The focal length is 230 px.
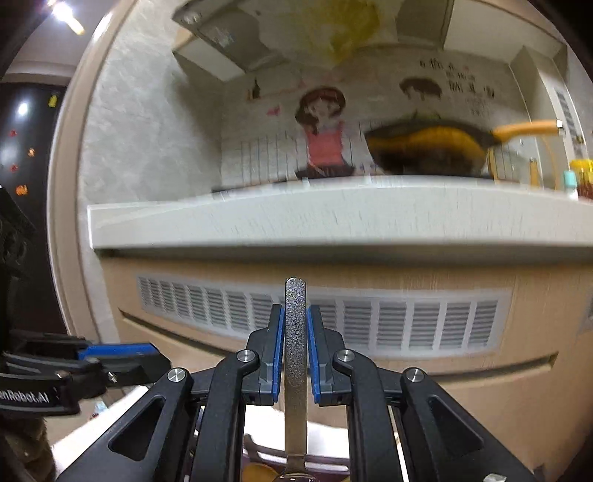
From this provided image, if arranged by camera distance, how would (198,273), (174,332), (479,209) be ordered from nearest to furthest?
(479,209) < (198,273) < (174,332)

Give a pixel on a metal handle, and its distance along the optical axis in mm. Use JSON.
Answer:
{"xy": [295, 334], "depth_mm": 104}

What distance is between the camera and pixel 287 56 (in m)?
0.71

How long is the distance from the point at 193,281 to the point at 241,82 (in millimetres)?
985

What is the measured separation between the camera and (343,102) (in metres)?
0.70

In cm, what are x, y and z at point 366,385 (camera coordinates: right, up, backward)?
(2.3, -4.4, -6.3)

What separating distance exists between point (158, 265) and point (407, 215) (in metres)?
0.37

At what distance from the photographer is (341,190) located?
0.634 ft

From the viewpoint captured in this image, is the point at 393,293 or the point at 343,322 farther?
the point at 343,322

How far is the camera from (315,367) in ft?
0.25

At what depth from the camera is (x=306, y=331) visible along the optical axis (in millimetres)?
106

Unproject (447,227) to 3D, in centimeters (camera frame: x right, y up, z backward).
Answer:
(13.2, 2.1, -16.5)

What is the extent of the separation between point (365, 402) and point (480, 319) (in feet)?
0.73

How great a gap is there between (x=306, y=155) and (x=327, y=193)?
0.67 m

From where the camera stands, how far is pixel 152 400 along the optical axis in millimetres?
50

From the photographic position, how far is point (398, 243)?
18.3cm

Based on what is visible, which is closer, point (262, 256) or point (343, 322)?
point (343, 322)

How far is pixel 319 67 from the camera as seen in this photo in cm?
69.8

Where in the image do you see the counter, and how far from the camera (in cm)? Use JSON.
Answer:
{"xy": [334, 219], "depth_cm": 20.0}
